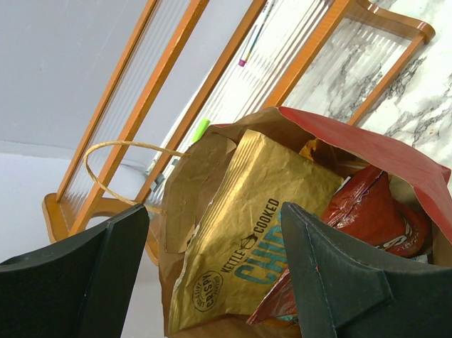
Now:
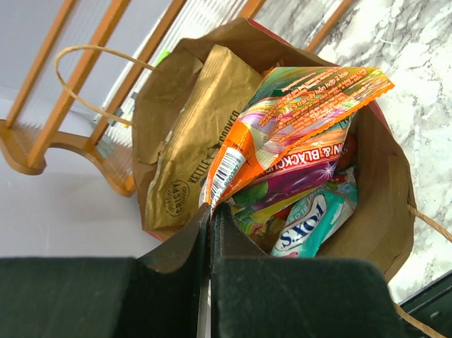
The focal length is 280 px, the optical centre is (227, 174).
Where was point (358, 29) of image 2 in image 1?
[425, 81]
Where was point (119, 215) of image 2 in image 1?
hidden
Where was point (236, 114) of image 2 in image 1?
[273, 202]
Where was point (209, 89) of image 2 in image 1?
[240, 178]
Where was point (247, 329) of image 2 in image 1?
on the gripper
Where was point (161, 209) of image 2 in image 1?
[188, 306]
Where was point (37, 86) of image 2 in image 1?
[81, 165]
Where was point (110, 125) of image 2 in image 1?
[152, 191]
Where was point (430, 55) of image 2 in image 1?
out of view
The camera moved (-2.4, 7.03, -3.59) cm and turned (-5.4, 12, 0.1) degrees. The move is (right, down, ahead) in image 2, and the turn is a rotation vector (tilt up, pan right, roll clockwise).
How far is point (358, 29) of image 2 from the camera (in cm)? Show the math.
Match in image 1: (425, 81)
Lens distortion: small
Without the rotation = (425, 81) rotated by (5.4, -12, -0.1) degrees = (352, 63)
Parallax in y = 63 − 29 = 34 px
Pixels from centre = 63 − 174 = -111 px
Depth = (focal length × move down − pixels from centre × move ahead) / parallax = (280 × 7.03 − (-111) × (-3.59)) / 34 = (1968.4 − 398.49) / 34 = 1569.91 / 34 = 46.2 cm
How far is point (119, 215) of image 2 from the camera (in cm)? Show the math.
Match in image 1: hidden, so can't triangulate
Estimated depth ≈ 57.5 cm
